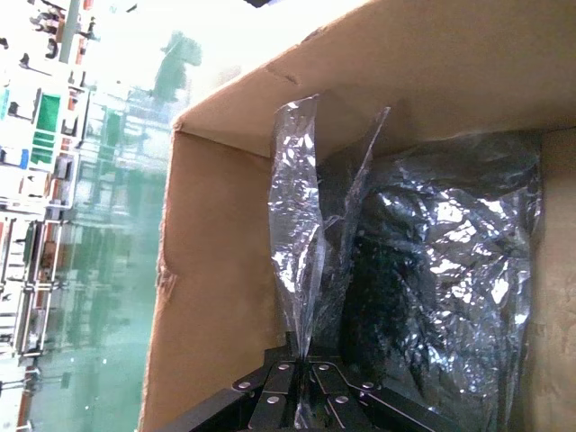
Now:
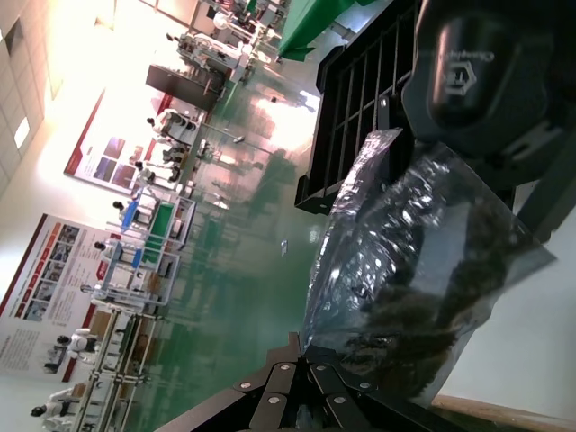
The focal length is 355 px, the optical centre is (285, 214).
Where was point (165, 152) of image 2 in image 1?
[32, 20]
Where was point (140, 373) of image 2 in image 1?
[53, 279]
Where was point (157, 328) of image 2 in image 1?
[64, 234]
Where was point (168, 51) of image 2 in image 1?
out of view
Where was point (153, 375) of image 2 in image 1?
[68, 280]
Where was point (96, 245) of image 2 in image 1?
out of view
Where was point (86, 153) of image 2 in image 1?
out of view
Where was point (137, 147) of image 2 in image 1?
out of view
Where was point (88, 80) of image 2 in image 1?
out of view
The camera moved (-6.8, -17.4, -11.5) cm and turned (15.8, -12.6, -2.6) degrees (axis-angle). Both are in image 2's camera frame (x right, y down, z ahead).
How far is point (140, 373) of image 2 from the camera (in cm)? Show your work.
Same point in image 1: (53, 279)
Lens distortion: small
With the camera's turn undone = (53, 279) rotated by (-15.8, 12.6, 2.6) degrees = (133, 365)
Shift in y = 365 - 373 = -8 px, too small to triangulate
Depth by eye ≈ 575.1 cm
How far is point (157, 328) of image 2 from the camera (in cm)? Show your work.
Same point in image 1: (64, 234)
Lens distortion: small
With the camera's turn undone = (64, 234) rotated by (-15.8, 12.6, 2.6) degrees = (151, 321)
Shift in y = 321 - 328 = -7 px, too small to triangulate
Depth by eye ≈ 619.3 cm
